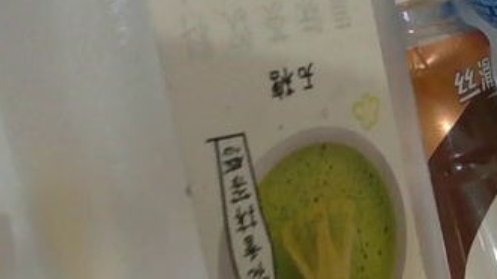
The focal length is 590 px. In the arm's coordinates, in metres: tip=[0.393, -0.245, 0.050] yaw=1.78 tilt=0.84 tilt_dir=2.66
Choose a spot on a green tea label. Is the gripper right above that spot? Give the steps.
Green tea label: at (228, 153)
Spot straight below the gripper: (277, 243)
Offset right in the picture ~ -0.021 m
Offset up in the picture ~ 0.016 m
Picture right, in the arm's axes = (cos(yaw), sin(yaw)) = (cos(1.78), sin(1.78)) = (-0.208, 0.978)
Picture up, in the arm's axes = (-sin(yaw), cos(yaw)) = (-0.978, -0.208)
Move = offset right * picture right + offset up * picture up = -0.021 * (-0.208, 0.978) + 0.016 * (-0.978, -0.208) = (-0.011, -0.024) m
Goal = tip + move = (0.393, -0.245) + (-0.011, -0.024) = (0.382, -0.269) m
Length of the move = sqrt((-0.011)**2 + (-0.024)**2) = 0.026 m
Lined up (within 0.02 m)? 0.026 >= 0.02, so no
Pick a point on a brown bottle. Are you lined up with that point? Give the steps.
Brown bottle: at (491, 198)
Spot straight below the gripper: (277, 243)
Offset right in the picture ~ 0.048 m
Offset up in the picture ~ 0.004 m
Picture right, in the arm's axes = (cos(yaw), sin(yaw)) = (cos(1.78), sin(1.78)) = (-0.208, 0.978)
Picture up, in the arm's axes = (-sin(yaw), cos(yaw)) = (-0.978, -0.208)
Move = offset right * picture right + offset up * picture up = 0.048 * (-0.208, 0.978) + 0.004 * (-0.978, -0.208) = (-0.014, 0.046) m
Goal = tip + move = (0.393, -0.245) + (-0.014, 0.046) = (0.379, -0.199) m
Length of the move = sqrt((-0.014)**2 + 0.046**2) = 0.048 m
Lined up (within 0.02 m)? 0.048 >= 0.02, so no
